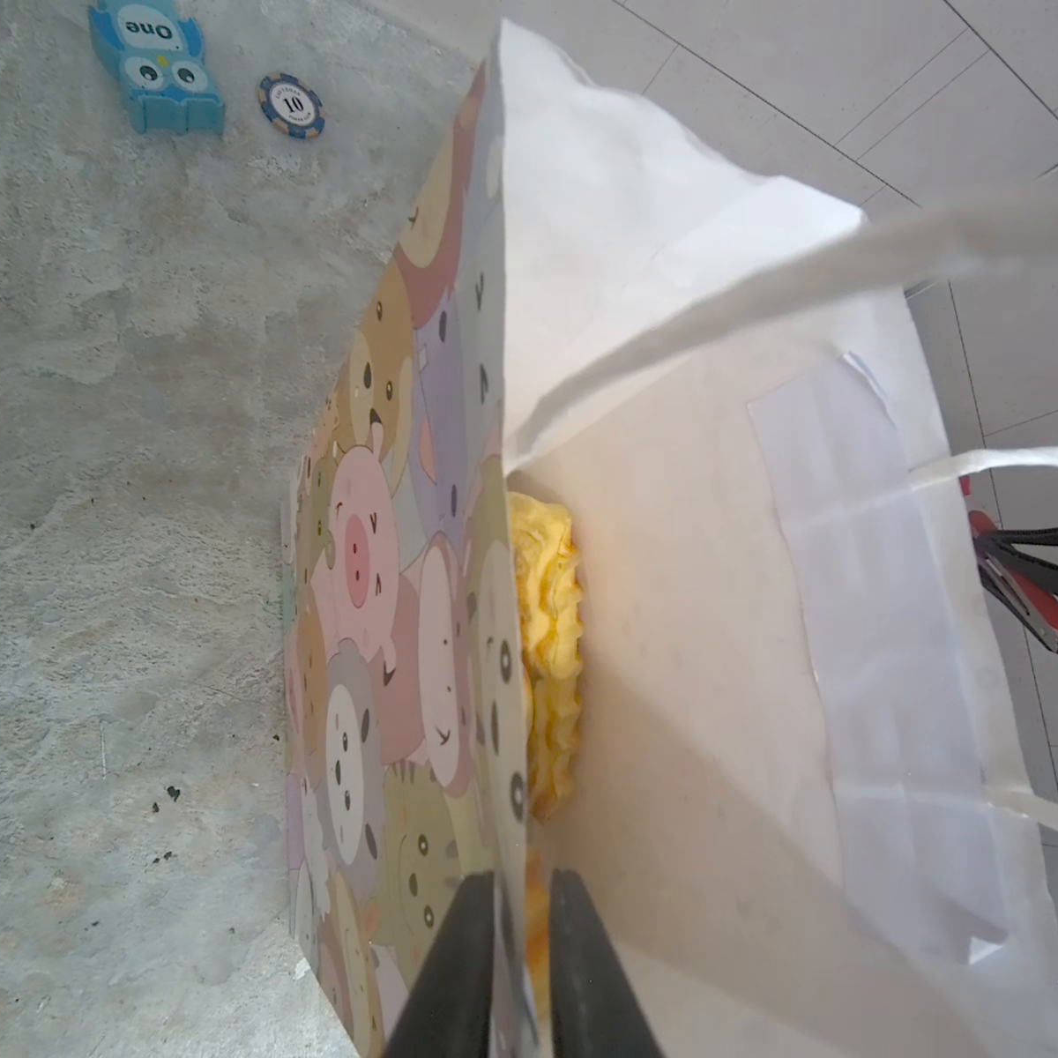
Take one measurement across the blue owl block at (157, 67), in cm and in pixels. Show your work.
Actual size ≈ 5.1 cm
Edges: (118, 80), (203, 53)
Apparent size = sqrt((203 - 118)^2 + (80 - 53)^2) = 89 px
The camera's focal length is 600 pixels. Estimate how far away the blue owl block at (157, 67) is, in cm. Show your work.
Depth = focal length * actual size / apparent size = 600 * 5.1 / 89 = 34.4 cm
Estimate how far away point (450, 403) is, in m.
0.113
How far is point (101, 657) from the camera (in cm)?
26.9
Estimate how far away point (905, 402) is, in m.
0.183
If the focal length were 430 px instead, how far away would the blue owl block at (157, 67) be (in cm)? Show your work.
Depth = focal length * actual size / apparent size = 430 * 5.1 / 89 = 24.6 cm
